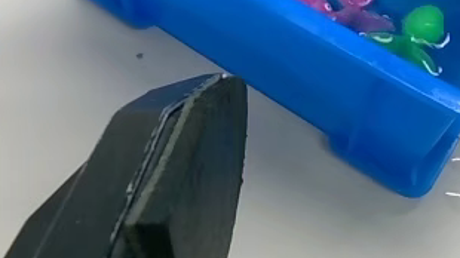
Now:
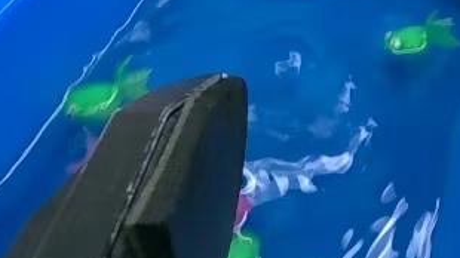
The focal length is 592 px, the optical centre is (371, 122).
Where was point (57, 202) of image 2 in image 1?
on the gripper
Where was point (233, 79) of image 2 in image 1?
on the gripper
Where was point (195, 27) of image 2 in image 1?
out of view
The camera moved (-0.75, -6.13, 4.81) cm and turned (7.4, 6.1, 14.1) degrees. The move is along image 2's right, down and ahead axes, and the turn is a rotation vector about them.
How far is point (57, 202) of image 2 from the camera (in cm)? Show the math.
Same point in image 1: it moves with the camera, so can't triangulate
Depth by eye ≈ 6.0 cm
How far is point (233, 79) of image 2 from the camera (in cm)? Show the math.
Same point in image 1: it moves with the camera, so can't triangulate
Depth by eye ≈ 8.8 cm
